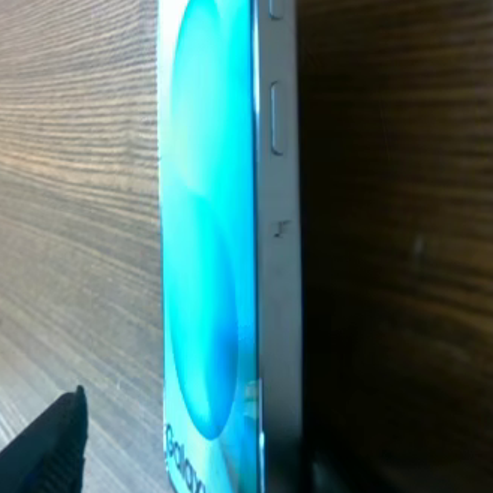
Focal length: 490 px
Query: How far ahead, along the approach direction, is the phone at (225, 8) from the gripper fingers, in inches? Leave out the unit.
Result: 0.6
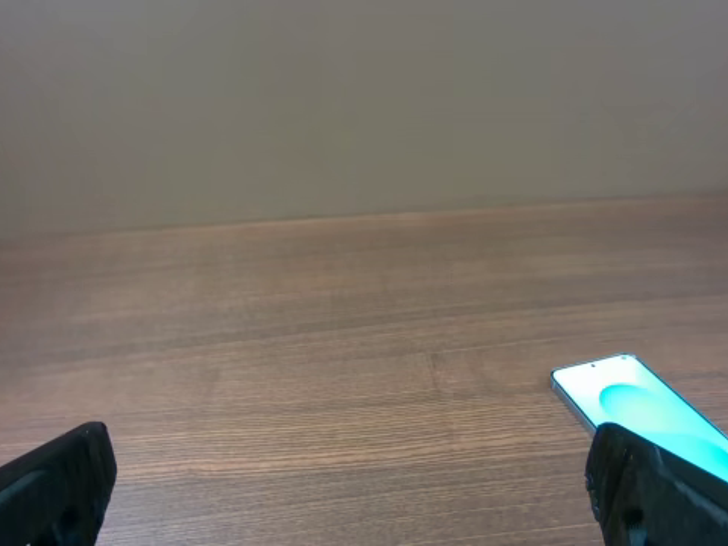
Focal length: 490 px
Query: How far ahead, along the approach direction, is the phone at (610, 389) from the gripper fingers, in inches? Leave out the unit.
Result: 7.6
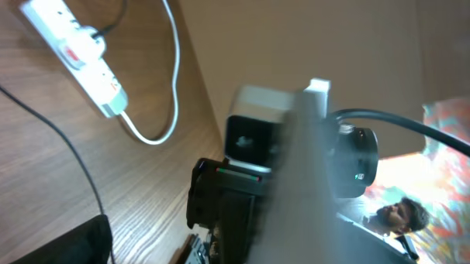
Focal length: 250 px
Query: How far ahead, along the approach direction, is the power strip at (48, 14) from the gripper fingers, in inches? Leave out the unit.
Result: 13.2
